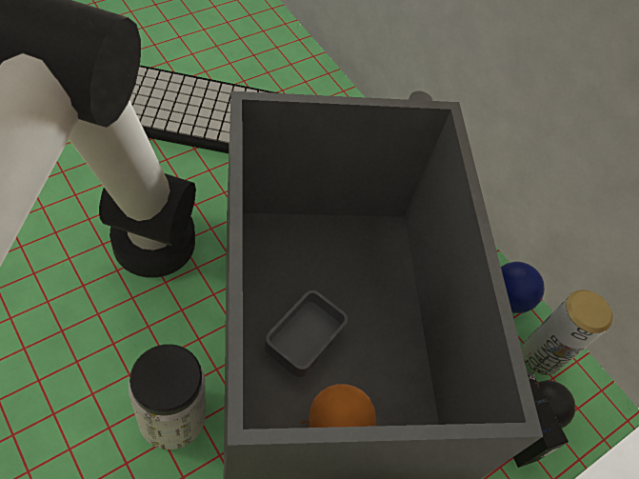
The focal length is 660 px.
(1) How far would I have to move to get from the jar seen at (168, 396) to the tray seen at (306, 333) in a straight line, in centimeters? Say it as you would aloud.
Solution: Twenty-three centimetres
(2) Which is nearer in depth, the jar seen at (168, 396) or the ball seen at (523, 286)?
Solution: The jar
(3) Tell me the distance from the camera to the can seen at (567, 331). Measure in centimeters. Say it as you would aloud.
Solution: Seventy-four centimetres
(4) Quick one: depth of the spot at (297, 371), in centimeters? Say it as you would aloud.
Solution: Seventy-six centimetres
